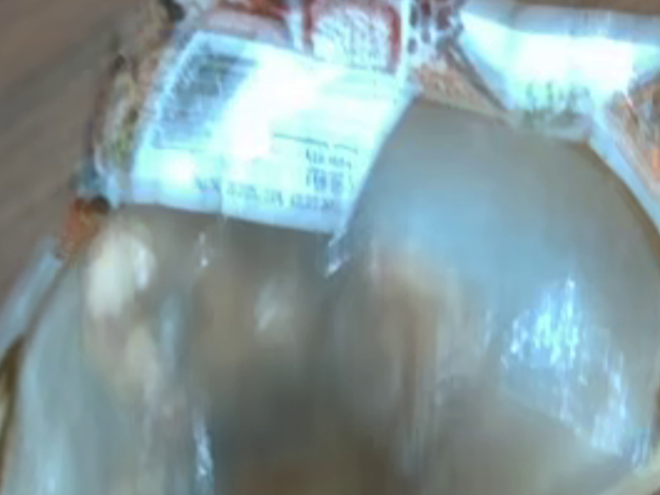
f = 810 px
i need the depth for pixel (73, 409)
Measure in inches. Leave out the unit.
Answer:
6.4
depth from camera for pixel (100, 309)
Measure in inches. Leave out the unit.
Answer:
6.6
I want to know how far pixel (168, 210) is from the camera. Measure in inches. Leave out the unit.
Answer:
6.8
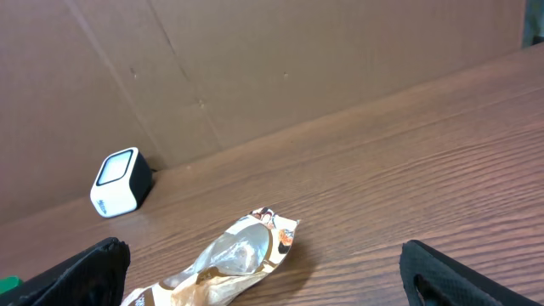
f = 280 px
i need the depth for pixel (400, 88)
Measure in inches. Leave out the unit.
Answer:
22.9
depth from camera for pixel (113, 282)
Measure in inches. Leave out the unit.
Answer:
3.4
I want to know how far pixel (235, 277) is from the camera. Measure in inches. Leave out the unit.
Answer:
10.0
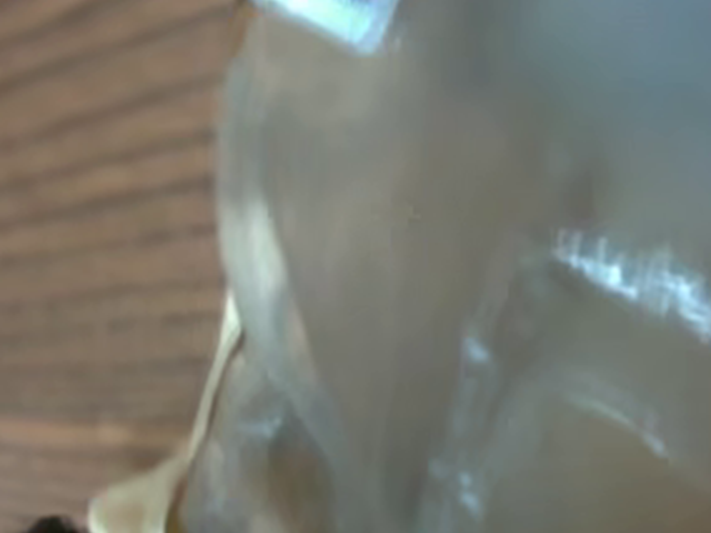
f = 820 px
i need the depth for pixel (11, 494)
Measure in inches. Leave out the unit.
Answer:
8.2
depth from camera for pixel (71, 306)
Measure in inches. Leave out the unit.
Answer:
7.2
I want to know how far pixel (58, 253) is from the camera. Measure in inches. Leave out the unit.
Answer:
7.1
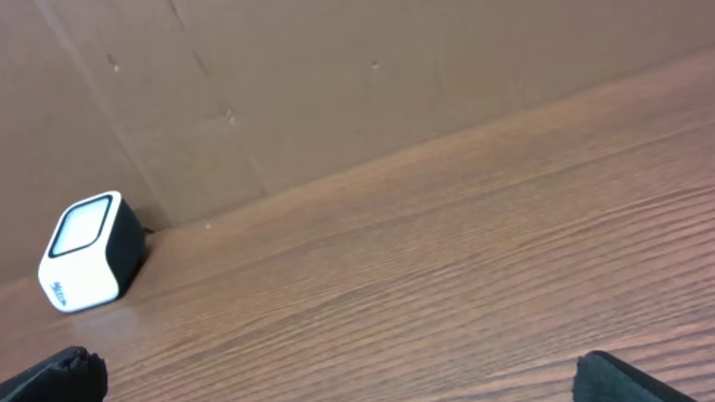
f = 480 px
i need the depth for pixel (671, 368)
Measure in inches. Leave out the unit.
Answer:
10.0
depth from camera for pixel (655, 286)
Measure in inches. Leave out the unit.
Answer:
11.9
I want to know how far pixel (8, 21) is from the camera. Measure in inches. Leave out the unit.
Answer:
21.2
